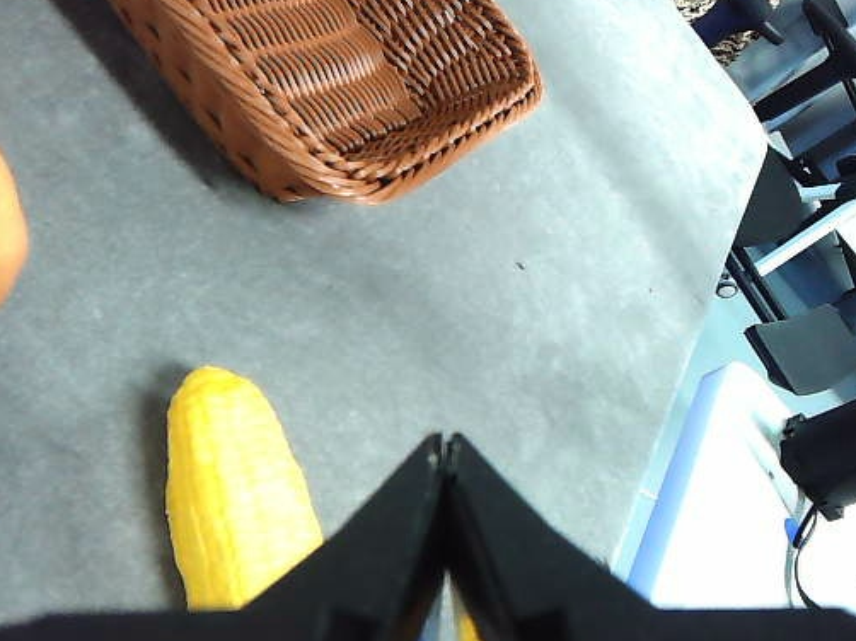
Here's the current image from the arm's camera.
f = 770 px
Query: Looking at the image, is the corn located at (x=239, y=510) situated on the gripper's left or right?
Result: left
Query: Looking at the image, is the basket located at (x=341, y=72) situated on the gripper's left or right?
Result: left
Query: Relative to the claw's center line in the wrist camera, how far up or down is the corn located at (x=239, y=510), in inches? Digits only. Use signs: + is up.
Result: -2.5
Query: What forward advance puts the fingertips level with the corn located at (x=239, y=510), in inches? Digits only.
Result: 3.0
Query: Need depth of the basket located at (x=341, y=72) from the camera. I need it in inches. Digits only.
Result: 15.1
